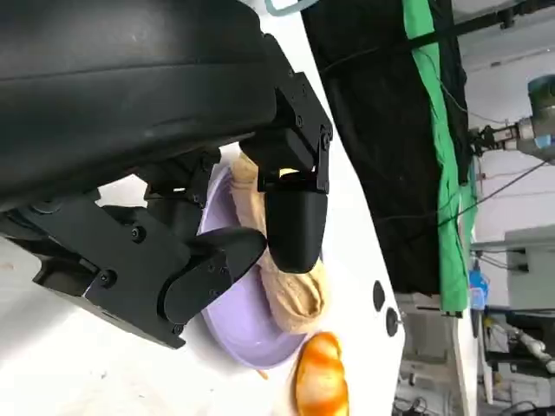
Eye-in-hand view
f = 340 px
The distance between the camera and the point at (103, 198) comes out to 0.218 metres.
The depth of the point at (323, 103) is 0.532 metres.
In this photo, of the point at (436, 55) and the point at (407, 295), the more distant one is the point at (407, 295).
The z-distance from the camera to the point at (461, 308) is 0.961 metres.
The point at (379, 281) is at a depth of 0.647 metres.
